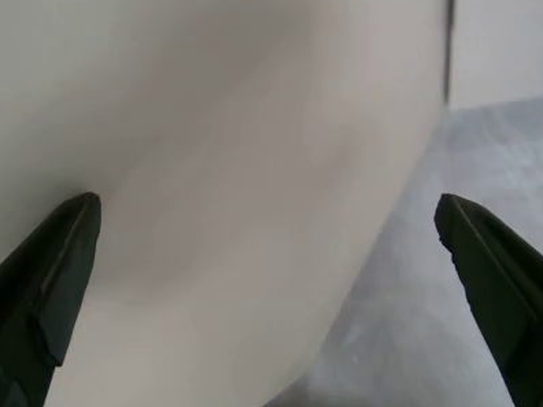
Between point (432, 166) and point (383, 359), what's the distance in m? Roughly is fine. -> approximately 0.30 meters
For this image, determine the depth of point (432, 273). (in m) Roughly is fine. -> approximately 0.68 meters
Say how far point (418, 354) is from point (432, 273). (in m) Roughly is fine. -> approximately 0.12 meters
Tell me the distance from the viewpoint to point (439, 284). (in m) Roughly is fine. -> approximately 0.67 meters
